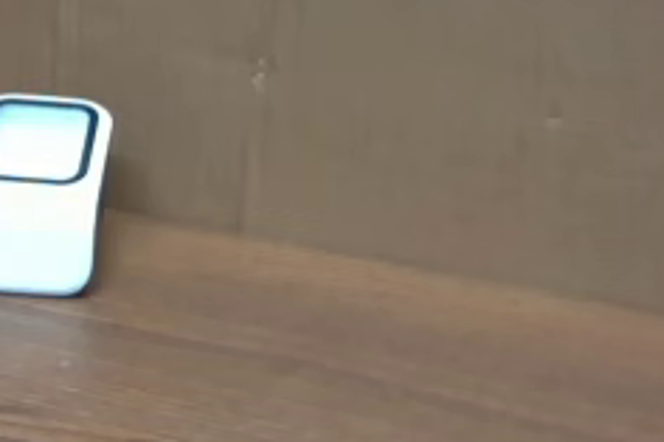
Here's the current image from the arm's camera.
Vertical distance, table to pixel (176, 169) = 3.8 centimetres
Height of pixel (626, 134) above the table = 11.5 centimetres
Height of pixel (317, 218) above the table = 2.2 centimetres
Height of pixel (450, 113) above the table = 11.0 centimetres
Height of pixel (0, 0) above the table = 13.9 centimetres
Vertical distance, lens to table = 25.9 centimetres
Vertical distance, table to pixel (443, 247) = 1.9 centimetres
